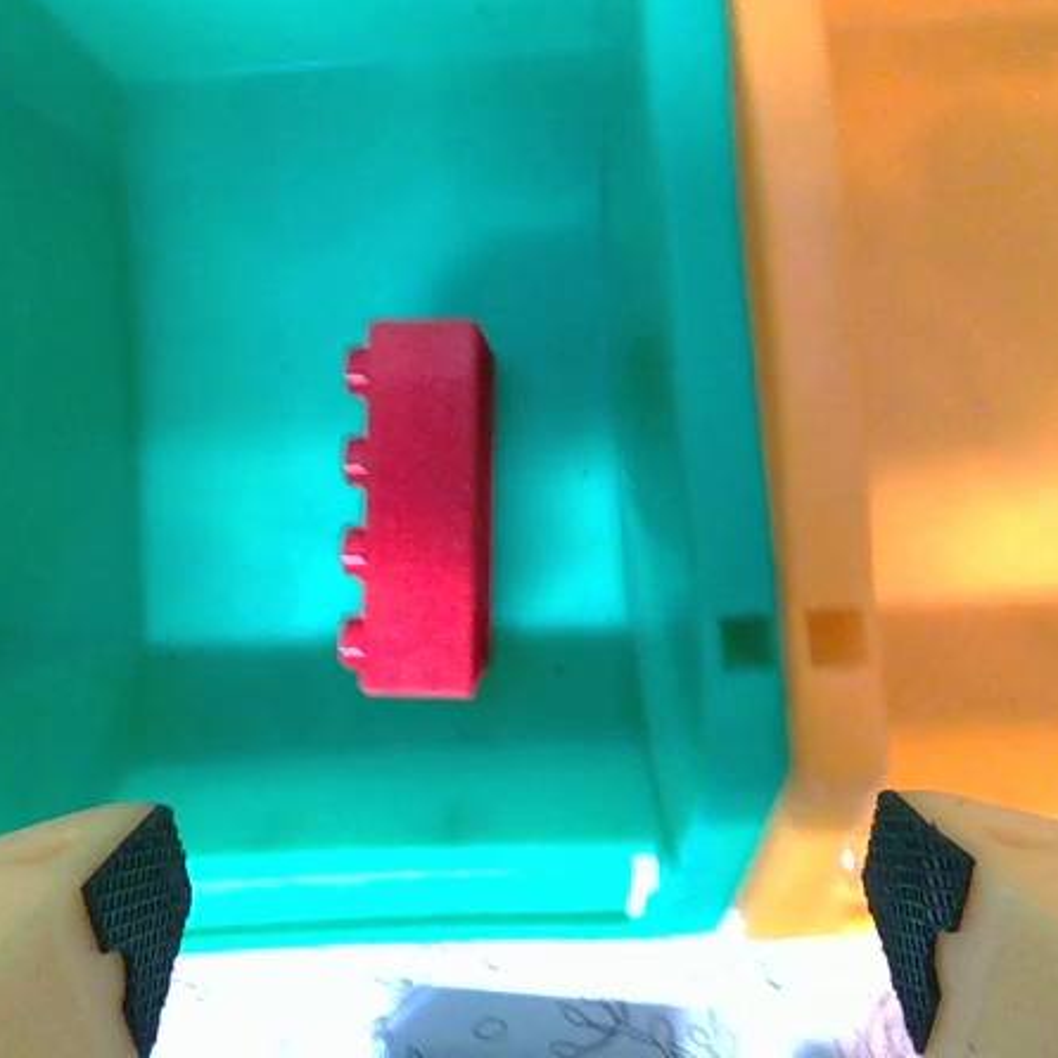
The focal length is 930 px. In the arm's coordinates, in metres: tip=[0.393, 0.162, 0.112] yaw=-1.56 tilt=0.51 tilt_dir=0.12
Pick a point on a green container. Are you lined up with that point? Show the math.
Green container: pixel (119, 169)
Where the gripper would land: (547, 696)
Error right in the image ≈ -0.086 m
Error up in the image ≈ 0.109 m
Image right, in the arm's axes = (cos(yaw), sin(yaw)) = (cos(-1.56), sin(-1.56)) = (0.011, -1.000)
Image up, in the arm's axes = (-sin(yaw), cos(yaw)) = (1.000, 0.011)
Move = error right × image right + error up × image up = -0.086 × (0.011, -1.000) + 0.109 × (1.000, 0.011) = (0.108, 0.087) m
Target = tip + move = (0.393, 0.162) + (0.108, 0.087) = (0.501, 0.249) m
Length of the move = √(0.108² + 0.087²) = 0.139 m
Lined up (within 0.02 m)? 0.139 ≥ 0.02, so no
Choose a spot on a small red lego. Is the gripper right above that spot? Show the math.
Small red lego: pixel (421, 463)
Where the gripper would land: (547, 696)
Error right in the image ≈ -0.019 m
Error up in the image ≈ 0.044 m
Image right, in the arm's axes = (cos(yaw), sin(yaw)) = (cos(-1.56), sin(-1.56)) = (0.011, -1.000)
Image up, in the arm's axes = (-sin(yaw), cos(yaw)) = (1.000, 0.011)
Move = error right × image right + error up × image up = -0.019 × (0.011, -1.000) + 0.044 × (1.000, 0.011) = (0.044, 0.019) m
Target = tip + move = (0.393, 0.162) + (0.044, 0.019) = (0.437, 0.181) m
Length of the move = √(0.044² + 0.019²) = 0.048 m
Lined up (within 0.02 m)? 0.048 ≥ 0.02, so no
